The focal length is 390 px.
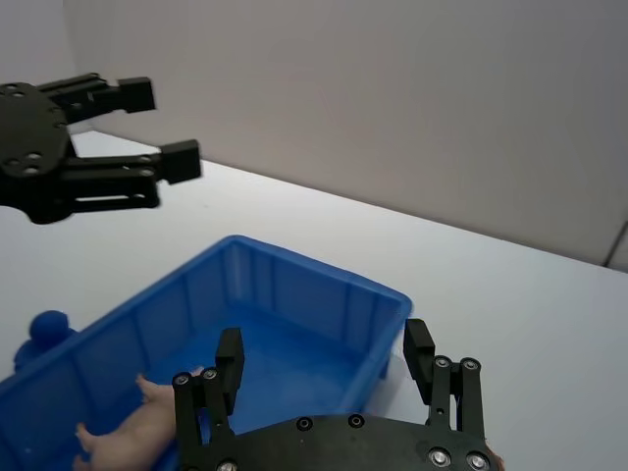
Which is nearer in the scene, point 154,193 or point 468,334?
point 154,193

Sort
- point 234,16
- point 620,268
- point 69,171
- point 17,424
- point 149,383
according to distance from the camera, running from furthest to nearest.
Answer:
1. point 234,16
2. point 620,268
3. point 149,383
4. point 17,424
5. point 69,171

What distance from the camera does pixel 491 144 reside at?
1.537 feet

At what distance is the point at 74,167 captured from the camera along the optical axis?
16.4 centimetres

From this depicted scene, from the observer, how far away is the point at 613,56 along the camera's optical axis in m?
0.380

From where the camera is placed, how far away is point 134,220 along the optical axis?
520 mm

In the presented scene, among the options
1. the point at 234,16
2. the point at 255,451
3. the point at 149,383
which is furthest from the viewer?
the point at 234,16

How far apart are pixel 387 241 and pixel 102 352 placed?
337 millimetres

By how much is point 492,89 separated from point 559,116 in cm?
7.8

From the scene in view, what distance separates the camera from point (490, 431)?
0.282 m

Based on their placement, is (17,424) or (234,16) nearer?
(17,424)

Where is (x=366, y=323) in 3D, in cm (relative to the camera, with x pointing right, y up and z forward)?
(4.4, -7.1, 31.3)

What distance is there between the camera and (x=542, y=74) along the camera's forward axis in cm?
41.3

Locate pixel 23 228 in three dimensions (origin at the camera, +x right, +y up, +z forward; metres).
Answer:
(-0.374, 0.010, 0.495)

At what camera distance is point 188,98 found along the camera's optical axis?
662 millimetres

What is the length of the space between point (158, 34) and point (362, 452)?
714mm

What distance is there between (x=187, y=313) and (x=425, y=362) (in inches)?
9.08

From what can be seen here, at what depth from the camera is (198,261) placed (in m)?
0.321

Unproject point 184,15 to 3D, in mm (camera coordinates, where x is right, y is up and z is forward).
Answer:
(-196, 341, 591)

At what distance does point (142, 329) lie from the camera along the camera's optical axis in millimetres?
288

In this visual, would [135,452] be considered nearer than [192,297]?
Yes

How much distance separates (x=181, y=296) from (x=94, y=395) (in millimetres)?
89

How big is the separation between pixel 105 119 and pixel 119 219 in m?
0.387
